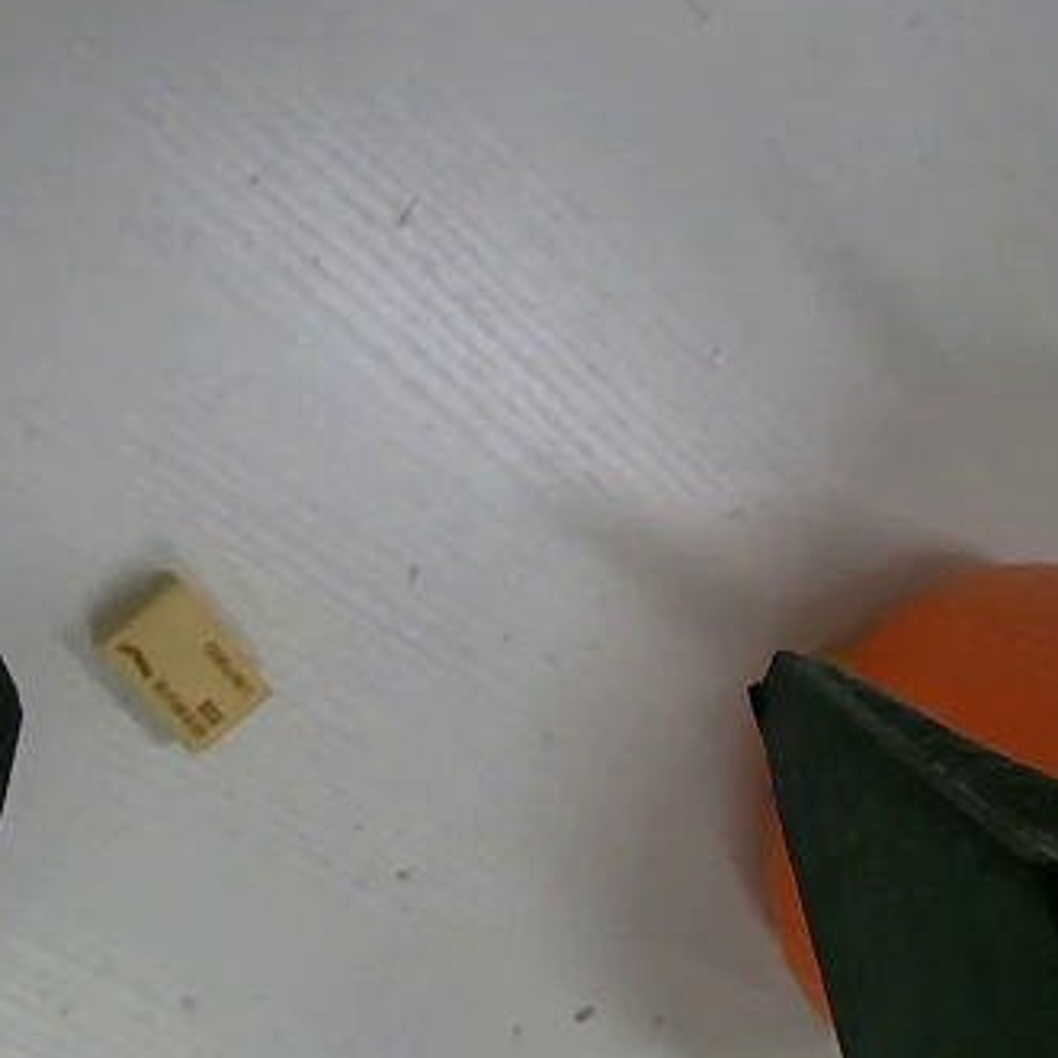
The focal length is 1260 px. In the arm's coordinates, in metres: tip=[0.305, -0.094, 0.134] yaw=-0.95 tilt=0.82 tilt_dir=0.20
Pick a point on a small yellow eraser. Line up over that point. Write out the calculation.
Small yellow eraser: at (174, 649)
Where the gripper would land: (168, 535)
Offset right in the picture ≈ -0.001 m
Offset up in the picture ≈ -0.022 m
Picture right, in the arm's axes = (cos(yaw), sin(yaw)) = (cos(-0.95), sin(-0.95)) = (0.582, -0.813)
Picture up, in the arm's axes = (-sin(yaw), cos(yaw)) = (0.813, 0.582)
Move = offset right · picture right + offset up · picture up = -0.001 · (0.582, -0.813) + (-0.022) · (0.813, 0.582) = (-0.018, -0.012) m
Goal = tip + move = (0.305, -0.094) + (-0.018, -0.012) = (0.287, -0.106) m
Length of the move = √((-0.018)² + (-0.012)²) = 0.022 m
Lined up before the move (within 0.02 m)? 0.022 ≥ 0.02, so no
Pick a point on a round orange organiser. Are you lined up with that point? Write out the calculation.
Round orange organiser: at (1049, 665)
Where the gripper would land: (168, 535)
Offset right in the picture ≈ 0.174 m
Offset up in the picture ≈ -0.031 m
Picture right, in the arm's axes = (cos(yaw), sin(yaw)) = (cos(-0.95), sin(-0.95)) = (0.582, -0.813)
Picture up, in the arm's axes = (-sin(yaw), cos(yaw)) = (0.813, 0.582)
Move = offset right · picture right + offset up · picture up = 0.174 · (0.582, -0.813) + (-0.031) · (0.813, 0.582) = (0.076, -0.160) m
Goal = tip + move = (0.305, -0.094) + (0.076, -0.160) = (0.381, -0.254) m
Length of the move = √(0.076² + (-0.160)²) = 0.177 m
Lined up (within 0.02 m)? 0.177 ≥ 0.02, so no
